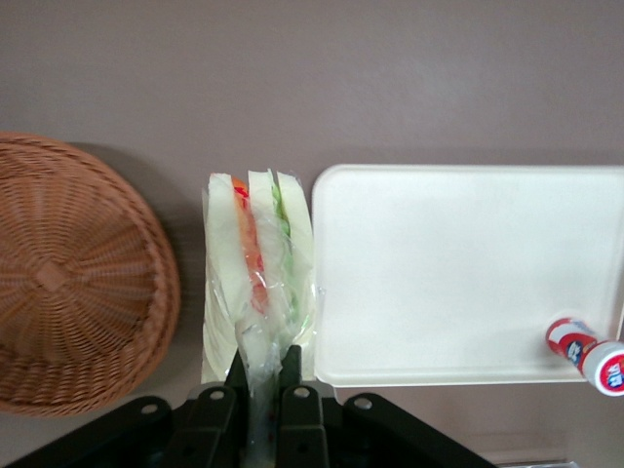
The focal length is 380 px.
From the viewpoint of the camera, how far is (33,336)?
0.42 meters

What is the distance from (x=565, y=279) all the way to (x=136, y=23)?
549 mm

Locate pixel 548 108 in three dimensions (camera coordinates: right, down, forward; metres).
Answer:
(0.252, -0.140, 0.404)

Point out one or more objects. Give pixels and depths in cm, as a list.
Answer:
- basket (74, 278): 40.8 cm
- sandwich (254, 274): 15.6 cm

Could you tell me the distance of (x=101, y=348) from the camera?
426 mm

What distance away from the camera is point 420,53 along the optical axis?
38.8 centimetres

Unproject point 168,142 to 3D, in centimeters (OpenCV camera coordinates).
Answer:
(-15.4, -10.1, 39.7)

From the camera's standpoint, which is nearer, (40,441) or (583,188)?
(583,188)

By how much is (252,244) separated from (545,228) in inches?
15.69

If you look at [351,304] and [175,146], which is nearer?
[175,146]

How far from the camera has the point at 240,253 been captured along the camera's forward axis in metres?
0.16

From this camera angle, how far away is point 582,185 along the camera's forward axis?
42.5 centimetres

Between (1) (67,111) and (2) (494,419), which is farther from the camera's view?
(2) (494,419)

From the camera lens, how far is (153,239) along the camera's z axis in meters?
0.36

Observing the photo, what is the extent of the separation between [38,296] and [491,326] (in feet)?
1.72

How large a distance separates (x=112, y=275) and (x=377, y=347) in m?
0.31

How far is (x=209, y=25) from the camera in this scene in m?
0.37

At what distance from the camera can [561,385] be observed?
0.48 meters
